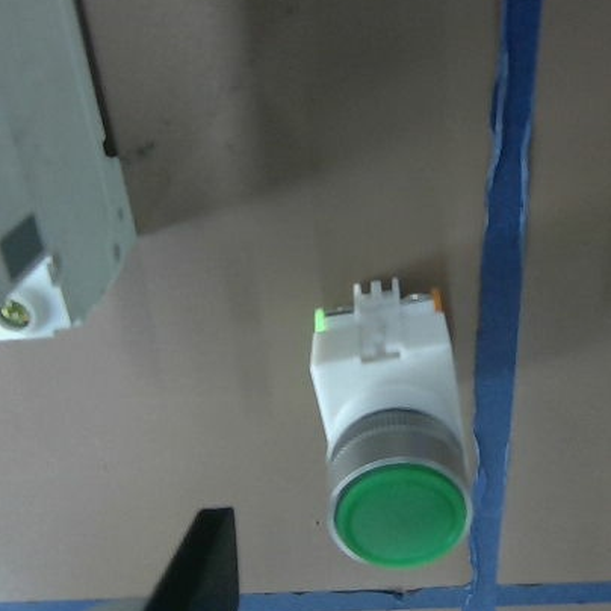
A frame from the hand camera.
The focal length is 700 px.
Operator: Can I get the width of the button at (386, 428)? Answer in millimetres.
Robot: About 28 millimetres
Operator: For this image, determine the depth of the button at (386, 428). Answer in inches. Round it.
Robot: About 5 inches
